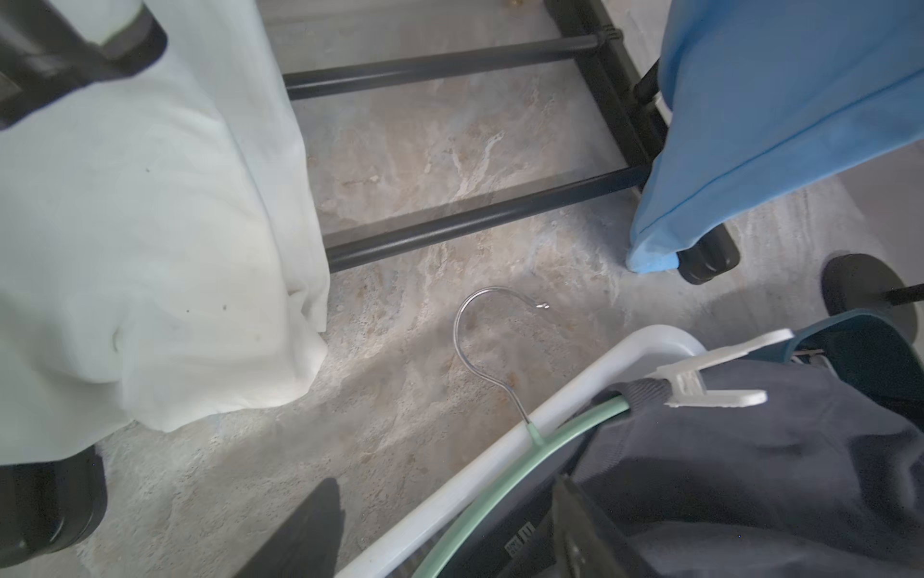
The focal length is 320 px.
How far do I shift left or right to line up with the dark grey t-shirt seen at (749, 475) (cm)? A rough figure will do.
right by 17 cm
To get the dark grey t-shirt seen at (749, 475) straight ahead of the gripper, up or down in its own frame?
down
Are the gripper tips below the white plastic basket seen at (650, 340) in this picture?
yes
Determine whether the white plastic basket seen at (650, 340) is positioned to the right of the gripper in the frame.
yes
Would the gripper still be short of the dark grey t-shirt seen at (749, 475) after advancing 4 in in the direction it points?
no
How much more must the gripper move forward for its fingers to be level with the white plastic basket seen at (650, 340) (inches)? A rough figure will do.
4 in
